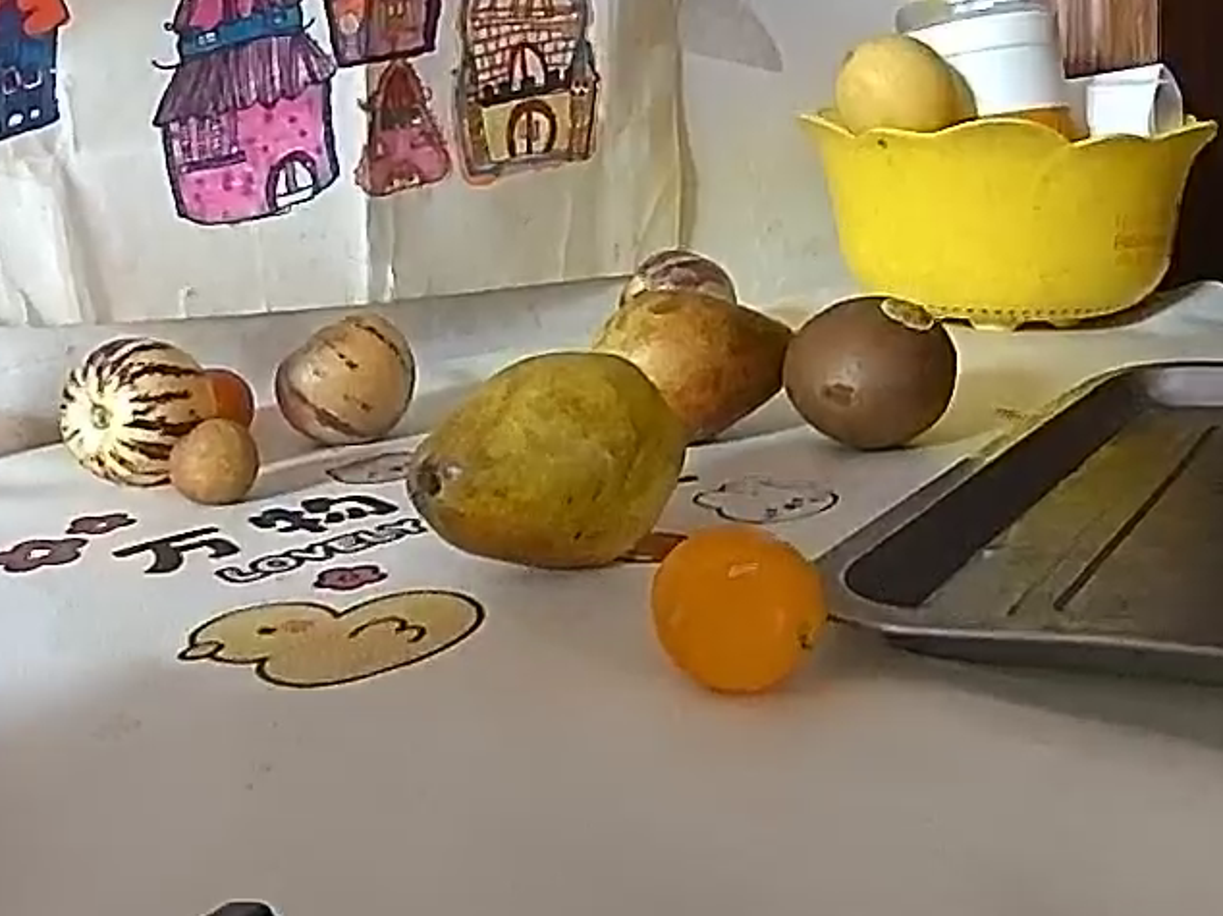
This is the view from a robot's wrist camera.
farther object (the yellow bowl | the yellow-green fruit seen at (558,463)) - The yellow bowl.
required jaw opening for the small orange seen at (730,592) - 0.035 m.
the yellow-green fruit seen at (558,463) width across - 0.061 m.
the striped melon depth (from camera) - 0.426 m.
